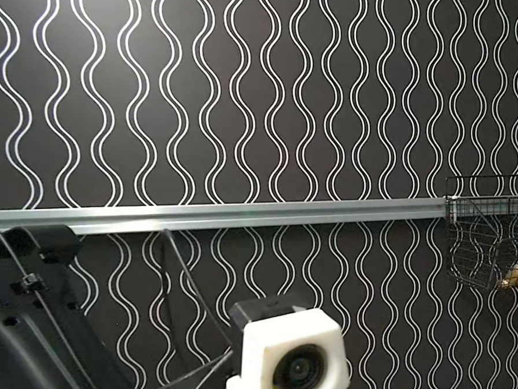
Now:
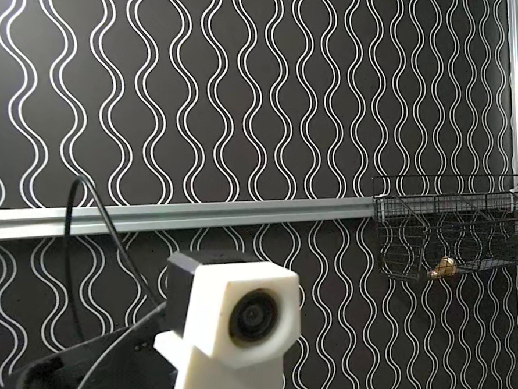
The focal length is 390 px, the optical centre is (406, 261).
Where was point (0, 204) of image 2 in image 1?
[119, 200]
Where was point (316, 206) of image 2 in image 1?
[389, 206]
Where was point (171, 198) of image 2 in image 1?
[257, 196]
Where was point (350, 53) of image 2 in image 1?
[430, 49]
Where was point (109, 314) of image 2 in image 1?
[203, 300]
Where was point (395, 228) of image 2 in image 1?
[466, 231]
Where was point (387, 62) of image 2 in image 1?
[468, 56]
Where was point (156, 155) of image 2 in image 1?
[245, 155]
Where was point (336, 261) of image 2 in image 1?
[405, 259]
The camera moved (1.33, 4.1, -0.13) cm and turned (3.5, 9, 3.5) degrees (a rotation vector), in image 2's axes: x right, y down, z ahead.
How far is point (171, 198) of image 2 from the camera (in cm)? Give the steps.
In image 1: (257, 196)
Lens distortion: small
With the camera's turn undone = (257, 196) rotated by (-3.5, -9, -3.5) degrees = (180, 228)
Shift in y = 228 - 198 = 30 px
Pixels from centre = 228 - 261 = -33 px
Depth = (focal length * move down - pixels from centre * move ahead) / shift = (390 * 4.1 - (-33) * (-0.13)) / 30 = (1599 - 4.29) / 30 = 1594.71 / 30 = 53.2 cm
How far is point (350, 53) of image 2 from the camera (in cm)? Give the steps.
In image 1: (430, 49)
Lens distortion: small, but non-square pixels can throw off triangulation
Depth ~ 63.4 cm
